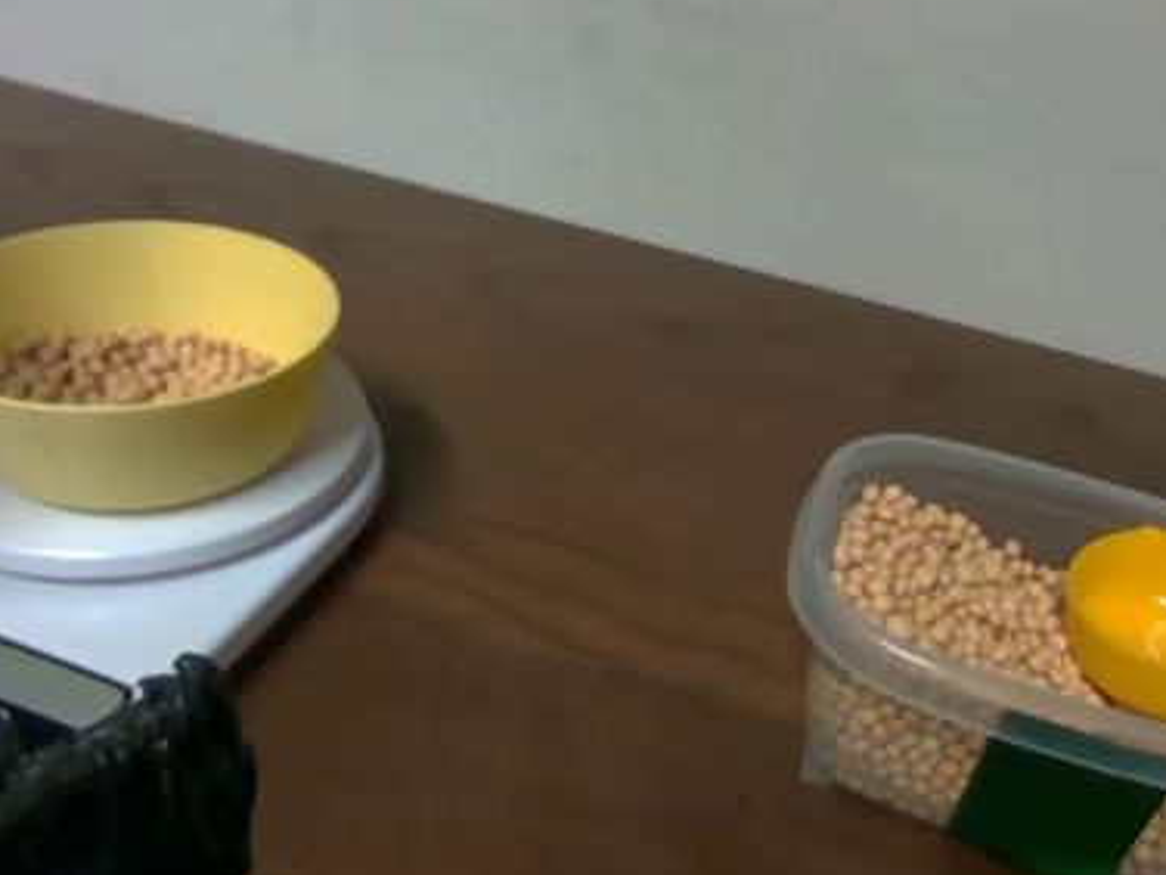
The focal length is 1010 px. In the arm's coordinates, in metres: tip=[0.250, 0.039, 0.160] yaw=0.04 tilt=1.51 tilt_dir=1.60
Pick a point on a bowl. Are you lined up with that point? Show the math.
Bowl: at (169, 274)
Where the gripper would land, going straight down: below the image
Error right in the image ≈ -0.186 m
Error up in the image ≈ 0.259 m
Image right, in the arm's axes = (cos(yaw), sin(yaw)) = (cos(0.04), sin(0.04)) = (0.999, 0.040)
Image up, in the arm's axes = (-sin(yaw), cos(yaw)) = (-0.040, 0.999)
Move = error right × image right + error up × image up = -0.186 × (0.999, 0.040) + 0.259 × (-0.040, 0.999) = (-0.196, 0.251) m
New position = tip + move = (0.250, 0.039) + (-0.196, 0.251) = (0.054, 0.290) m
Length of the move = √((-0.196)² + 0.251²) = 0.318 m
Lined up (within 0.02 m)? 0.318 ≥ 0.02, so no
